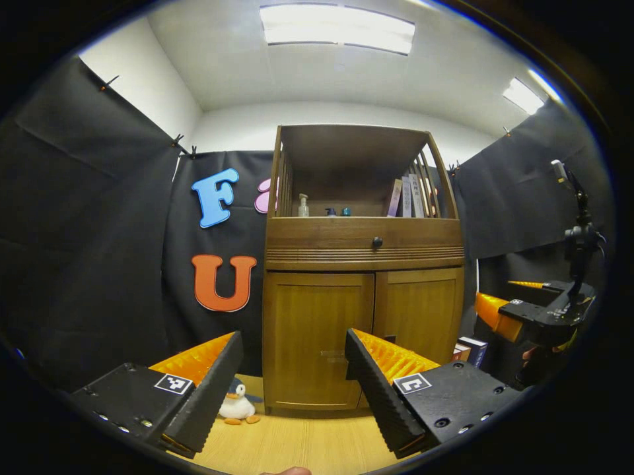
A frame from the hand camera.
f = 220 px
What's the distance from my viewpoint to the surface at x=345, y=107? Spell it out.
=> One thousand six hundred forty-seven millimetres
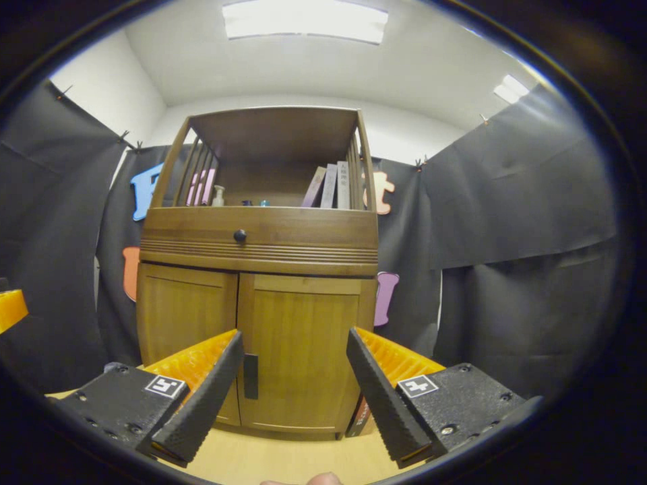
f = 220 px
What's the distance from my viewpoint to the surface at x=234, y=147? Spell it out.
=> Seven hundred seventy-nine millimetres
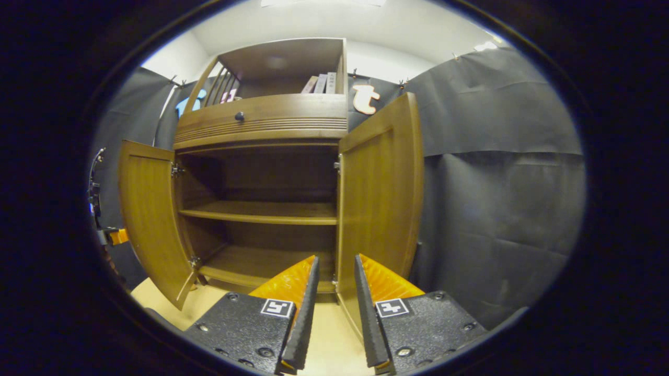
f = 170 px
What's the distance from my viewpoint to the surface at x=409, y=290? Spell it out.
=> Seventy-nine millimetres
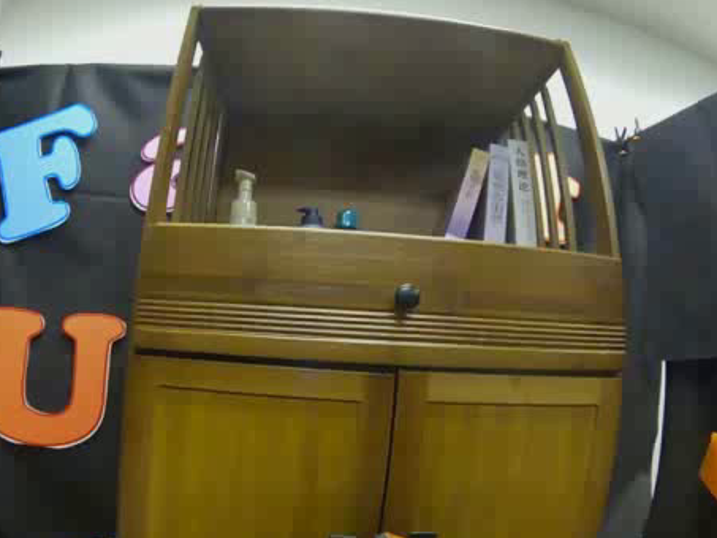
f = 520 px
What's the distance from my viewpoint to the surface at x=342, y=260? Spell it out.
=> Four hundred ninety millimetres
